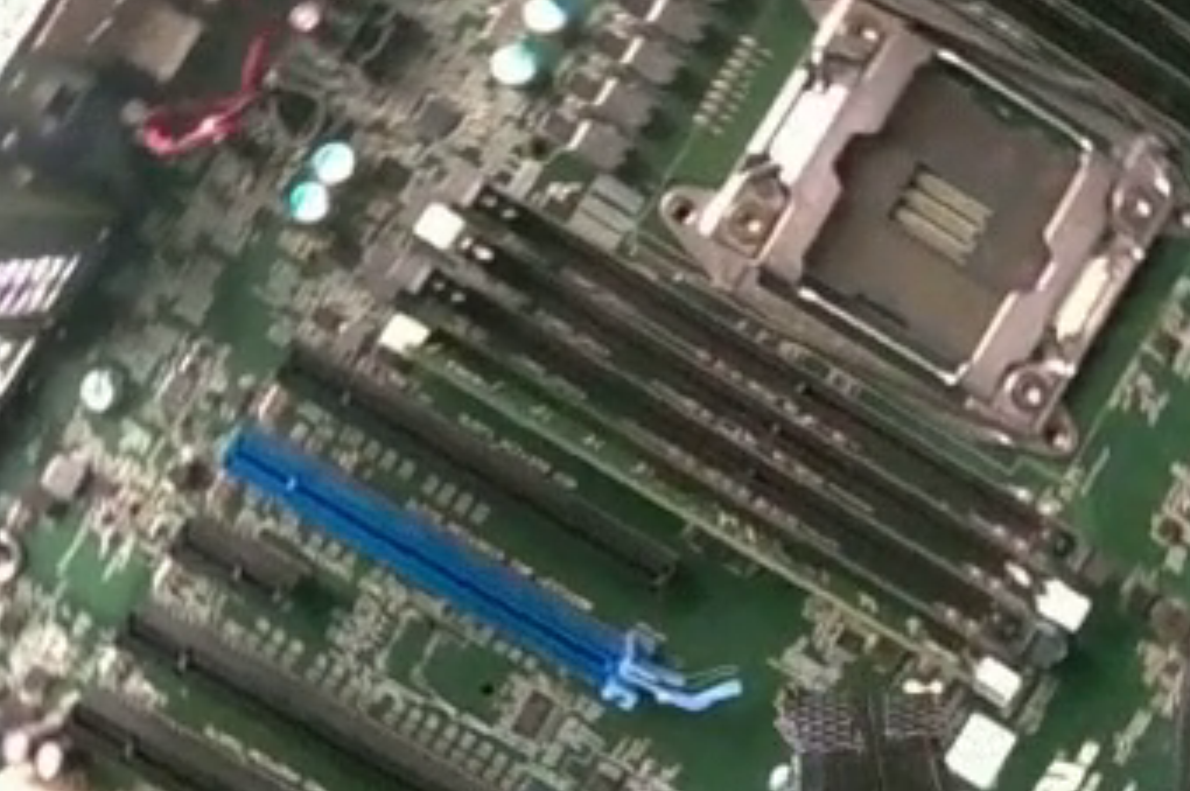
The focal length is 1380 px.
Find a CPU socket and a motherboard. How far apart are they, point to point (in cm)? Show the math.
CPU socket: at (960, 218), depth ≈ 30.3 cm
Motherboard: at (806, 229), depth ≈ 29.1 cm
Difference across the image ≈ 3.4 cm
Depth difference = 30.3 − 29.1 = 1.2 cm
Straight-line distance = √(difference across the image² + depth difference²) = √(3.4² + 1.2²) = 3.6 cm
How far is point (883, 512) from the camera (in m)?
0.299
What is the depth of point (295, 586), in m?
0.281
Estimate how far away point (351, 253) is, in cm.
29.1
